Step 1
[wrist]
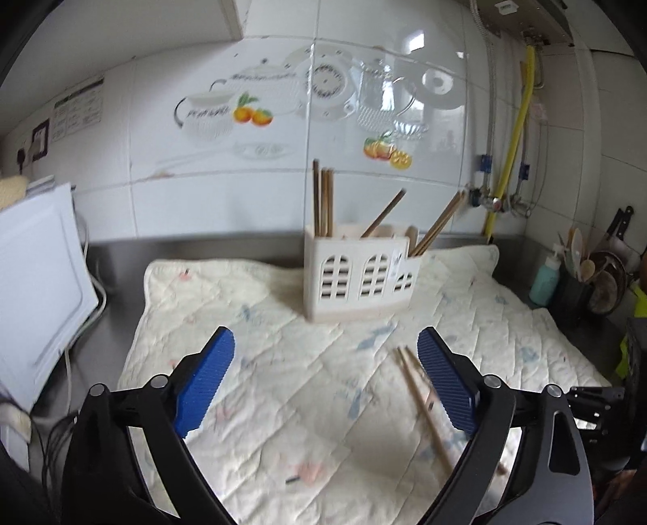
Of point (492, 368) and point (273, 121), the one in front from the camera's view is point (492, 368).
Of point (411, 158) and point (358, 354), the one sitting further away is point (411, 158).
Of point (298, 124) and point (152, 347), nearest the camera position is point (152, 347).
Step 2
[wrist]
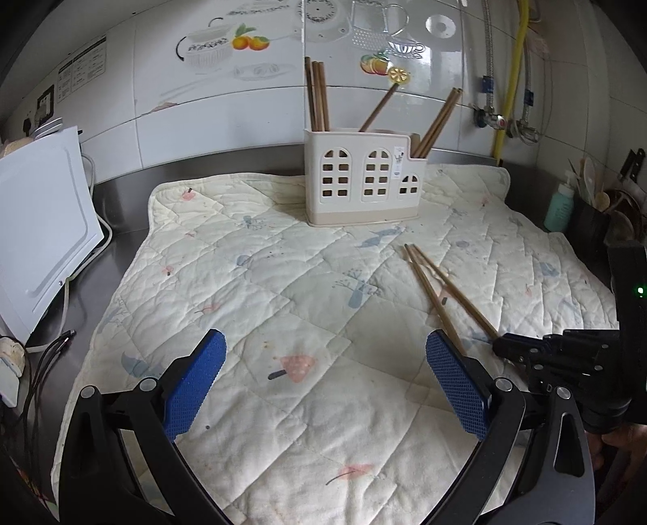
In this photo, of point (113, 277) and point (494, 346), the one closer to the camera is point (494, 346).
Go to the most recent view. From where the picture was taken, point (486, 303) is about 22.9cm away.
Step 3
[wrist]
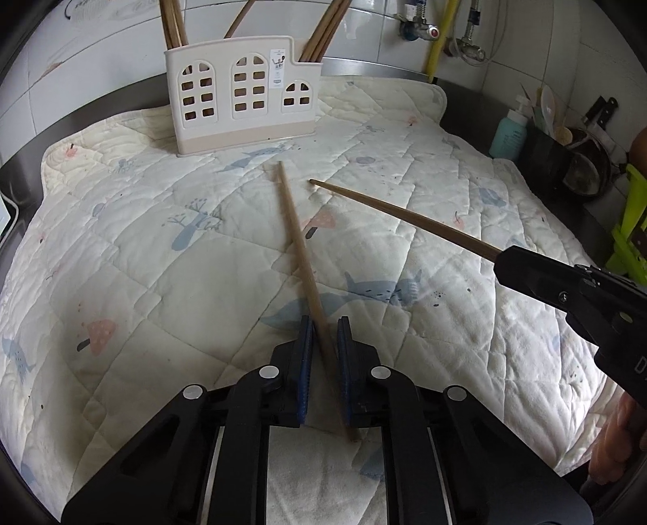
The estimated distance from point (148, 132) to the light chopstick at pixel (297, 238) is 32.2cm.
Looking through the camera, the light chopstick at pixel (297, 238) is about 16.6cm away.
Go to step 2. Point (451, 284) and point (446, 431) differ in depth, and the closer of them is point (446, 431).
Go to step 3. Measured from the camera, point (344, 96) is 34.6cm away.
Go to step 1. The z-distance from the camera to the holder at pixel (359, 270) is 35.8cm.
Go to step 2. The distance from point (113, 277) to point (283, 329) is 31.1cm.
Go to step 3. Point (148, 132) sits 26.6cm from the camera.
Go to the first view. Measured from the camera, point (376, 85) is 35.5cm away.
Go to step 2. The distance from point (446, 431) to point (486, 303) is 15.6cm.
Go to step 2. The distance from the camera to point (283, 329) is 20.9cm.
